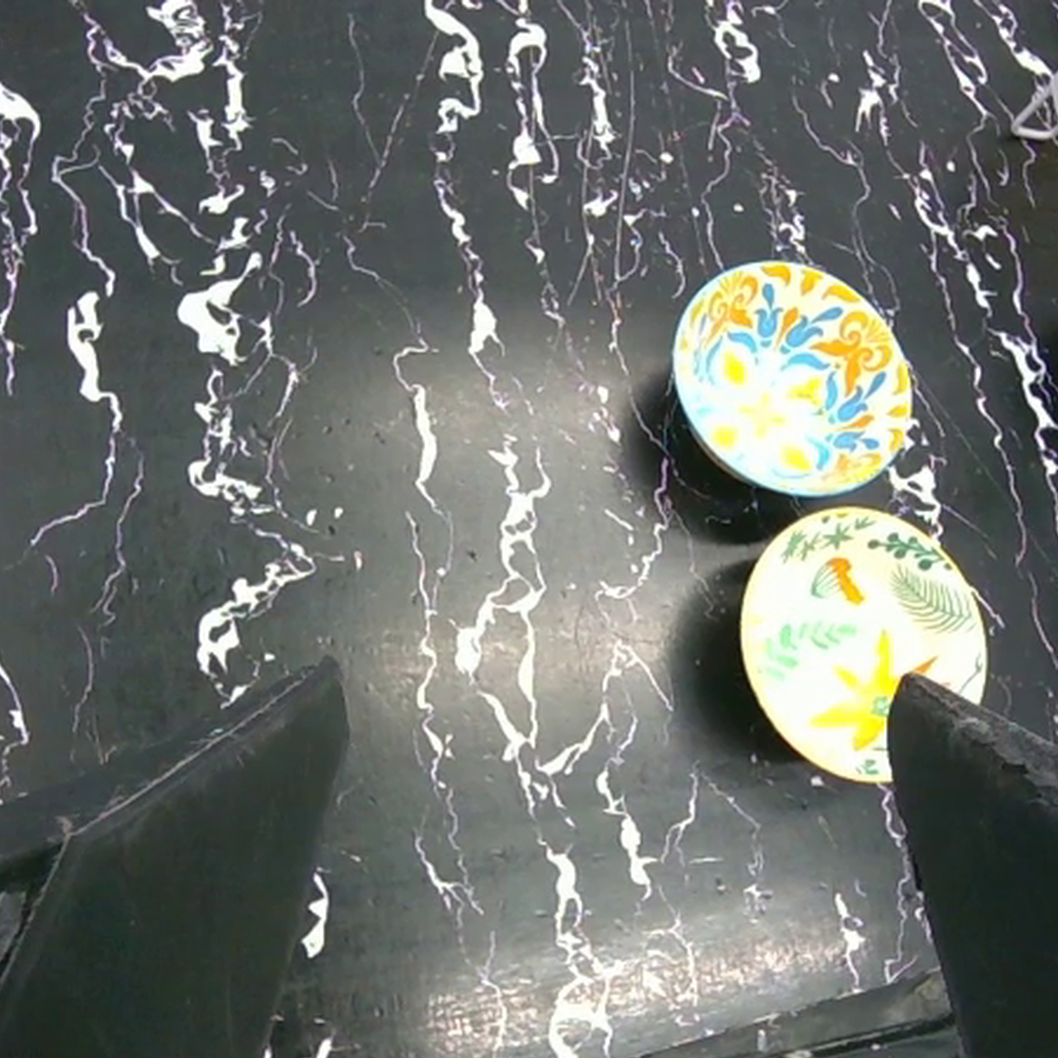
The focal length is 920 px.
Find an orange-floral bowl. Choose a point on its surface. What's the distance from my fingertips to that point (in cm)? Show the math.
Where the fingertips would meet: pixel (612, 686), depth ≈ 14.9 cm
Orange-floral bowl: pixel (789, 369), depth ≈ 48.2 cm
Ahead = object depth - fingertip depth = 48.2 - 14.9 = 33.3 cm
Right of the fingertips ≈ 8.9 cm
Down from the fingertips ≈ -12.4 cm
Distance = sqrt(ahead^2 + right^2 + down^2) = sqrt(33.3^2 + 8.9^2 + (-12.4)^2) = 36.6 cm
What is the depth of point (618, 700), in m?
0.427
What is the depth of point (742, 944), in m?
0.414
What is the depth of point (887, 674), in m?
0.452
